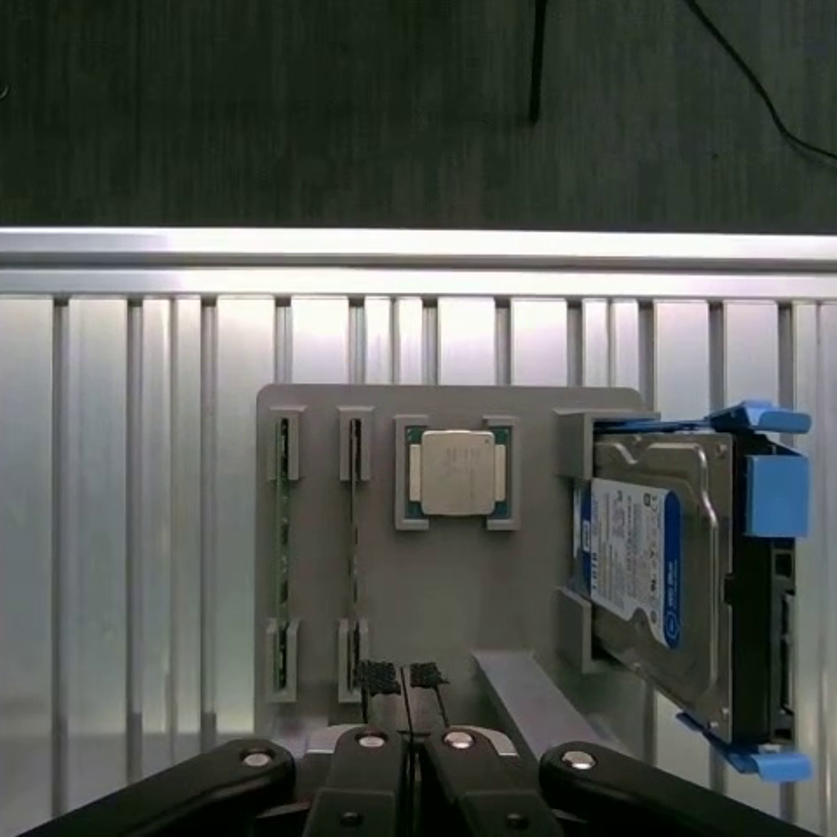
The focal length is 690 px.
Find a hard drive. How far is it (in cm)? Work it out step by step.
Location: (691, 593)
Endpoints: (683, 433), (683, 708)
Apparent size = 708 − 433 = 275 px
True size ≈ 10.0 cm
Depth = focal length × true size ÷ apparent size = 690 × 10.0 ÷ 275 = 25.1 cm
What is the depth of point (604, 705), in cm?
36.8
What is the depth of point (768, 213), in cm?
126.2
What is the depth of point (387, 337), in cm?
37.4
